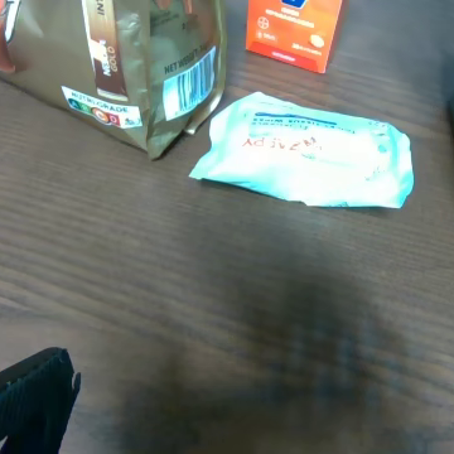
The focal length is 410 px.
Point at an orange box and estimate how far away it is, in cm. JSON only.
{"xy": [294, 29], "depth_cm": 30.3}
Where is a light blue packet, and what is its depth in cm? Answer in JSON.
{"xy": [305, 149], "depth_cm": 23.4}
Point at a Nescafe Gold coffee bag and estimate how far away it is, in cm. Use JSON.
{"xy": [81, 51], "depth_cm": 20.4}
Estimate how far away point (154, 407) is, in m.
0.178
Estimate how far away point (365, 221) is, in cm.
24.9
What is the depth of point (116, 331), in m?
0.195
